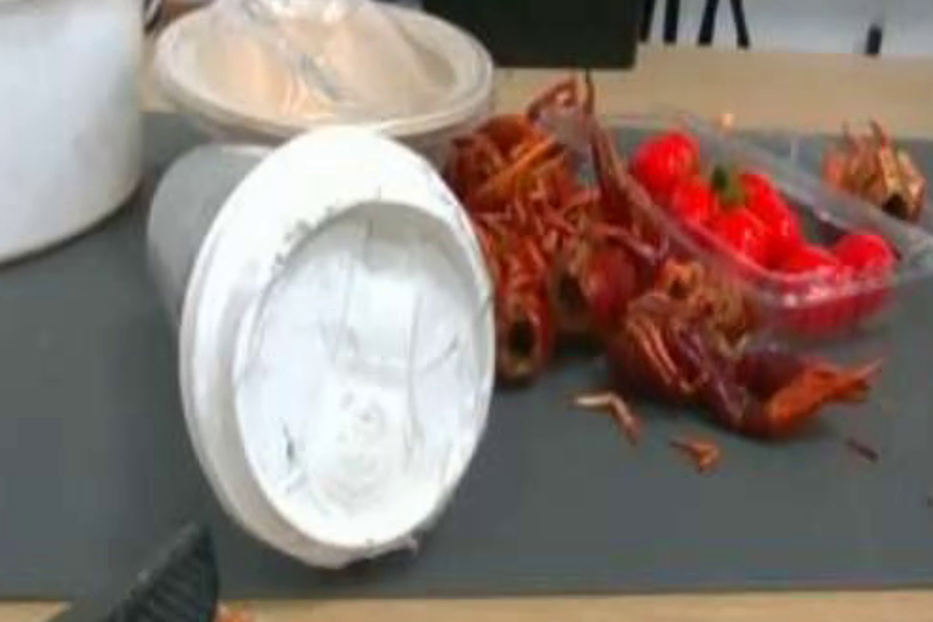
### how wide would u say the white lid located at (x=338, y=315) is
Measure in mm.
About 89mm across.

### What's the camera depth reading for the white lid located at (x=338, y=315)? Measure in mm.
Somewhere near 273mm.

